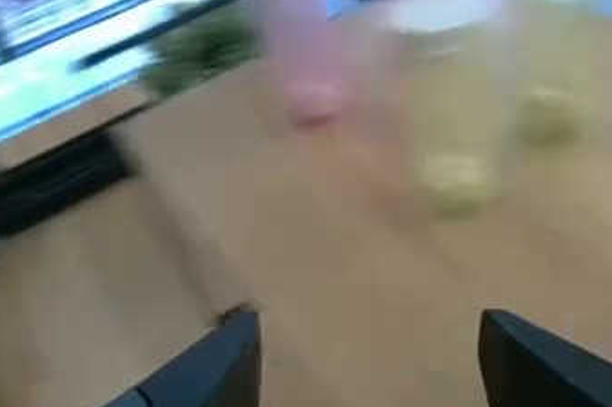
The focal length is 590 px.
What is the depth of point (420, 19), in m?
0.15
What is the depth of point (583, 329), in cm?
14.2
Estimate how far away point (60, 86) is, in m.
2.77
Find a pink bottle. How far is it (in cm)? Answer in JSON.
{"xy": [302, 44], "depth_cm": 21.4}
